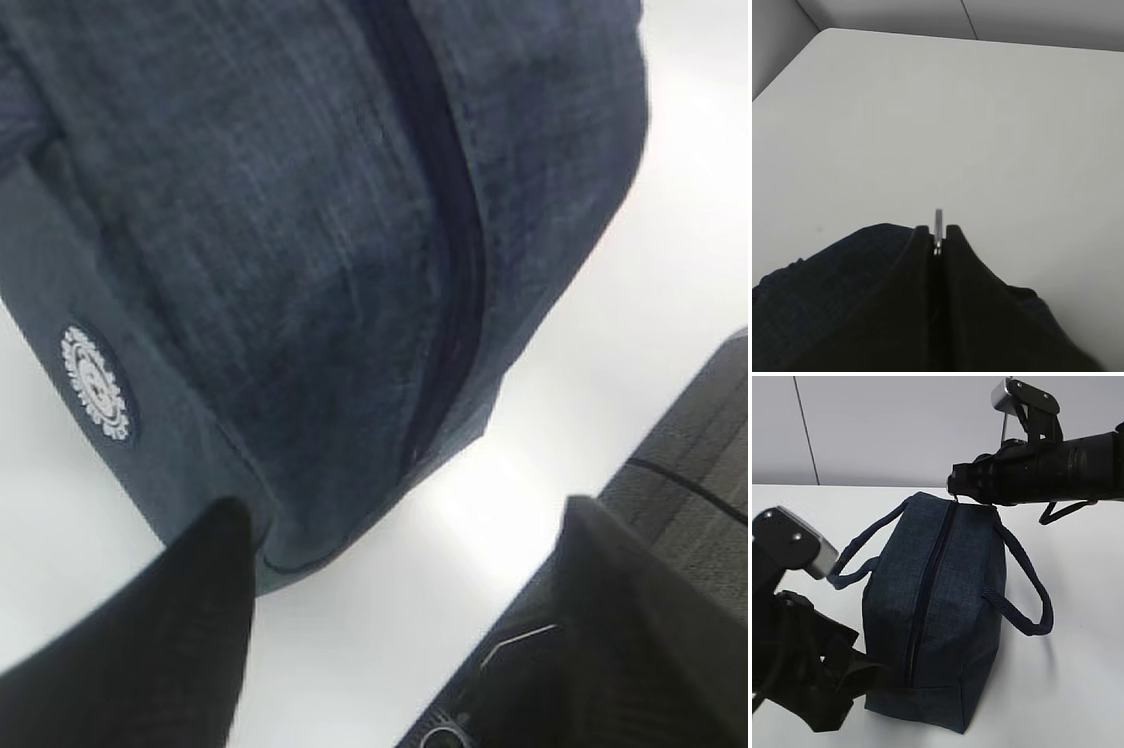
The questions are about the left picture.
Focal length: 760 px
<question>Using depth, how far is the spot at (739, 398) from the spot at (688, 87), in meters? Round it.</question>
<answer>0.92</answer>
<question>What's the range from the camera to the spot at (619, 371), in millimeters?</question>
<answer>340</answer>
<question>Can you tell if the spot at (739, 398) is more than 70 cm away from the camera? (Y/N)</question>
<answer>Y</answer>
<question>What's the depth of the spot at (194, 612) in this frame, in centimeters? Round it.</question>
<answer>9</answer>
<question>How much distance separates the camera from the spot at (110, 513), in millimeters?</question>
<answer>290</answer>
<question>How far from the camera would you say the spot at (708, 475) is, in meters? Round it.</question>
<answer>1.15</answer>
